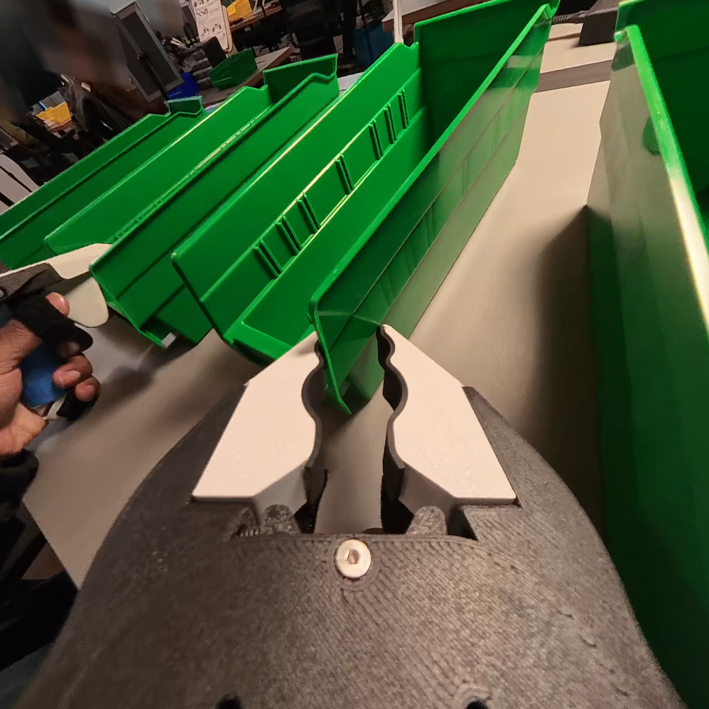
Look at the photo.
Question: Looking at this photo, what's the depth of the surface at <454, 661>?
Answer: 41 millimeters

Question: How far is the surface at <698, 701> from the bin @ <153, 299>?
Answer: 296 millimeters

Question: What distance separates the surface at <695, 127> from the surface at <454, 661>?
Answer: 283 millimeters

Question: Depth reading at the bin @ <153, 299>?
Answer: 222 millimeters

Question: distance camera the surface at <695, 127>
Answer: 171 millimeters

